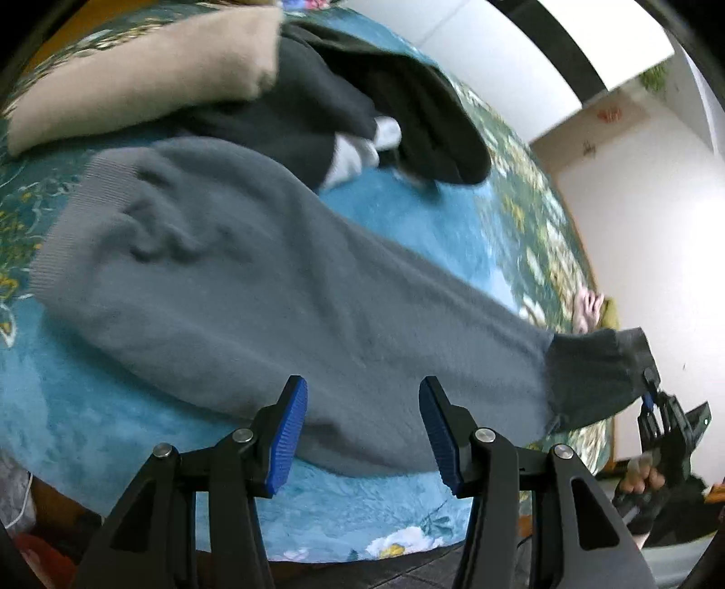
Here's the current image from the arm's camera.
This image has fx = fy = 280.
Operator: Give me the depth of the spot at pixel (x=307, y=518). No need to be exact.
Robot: 16 cm
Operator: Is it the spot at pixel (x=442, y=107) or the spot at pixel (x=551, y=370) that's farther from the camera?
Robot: the spot at pixel (x=551, y=370)
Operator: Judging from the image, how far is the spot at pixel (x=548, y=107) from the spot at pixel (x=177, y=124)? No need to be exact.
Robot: 217 cm
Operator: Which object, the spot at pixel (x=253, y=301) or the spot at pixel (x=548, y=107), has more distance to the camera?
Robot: the spot at pixel (x=548, y=107)
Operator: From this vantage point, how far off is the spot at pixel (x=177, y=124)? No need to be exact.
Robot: 18 cm
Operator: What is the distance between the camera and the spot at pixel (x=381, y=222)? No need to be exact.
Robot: 29 cm
